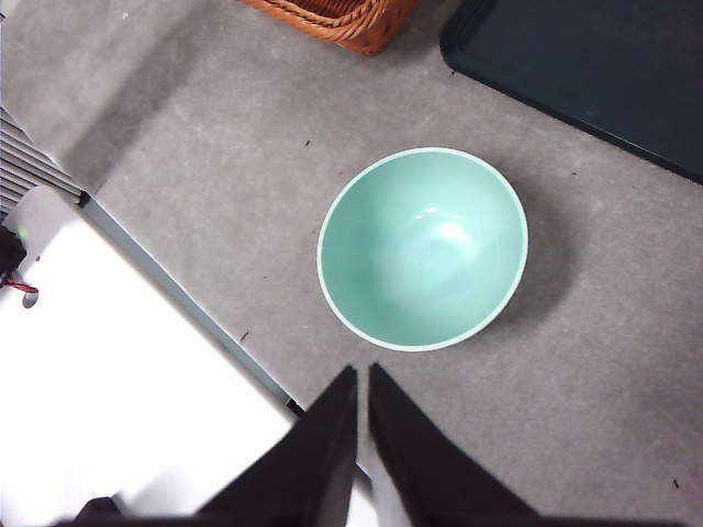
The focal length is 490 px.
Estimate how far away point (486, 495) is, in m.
0.070
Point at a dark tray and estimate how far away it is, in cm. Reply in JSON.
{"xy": [593, 66], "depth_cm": 32.6}
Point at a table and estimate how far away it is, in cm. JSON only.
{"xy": [221, 144], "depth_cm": 42.6}
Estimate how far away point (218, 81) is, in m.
0.450
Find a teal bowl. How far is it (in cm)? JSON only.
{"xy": [423, 248], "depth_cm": 32.9}
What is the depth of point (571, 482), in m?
0.266
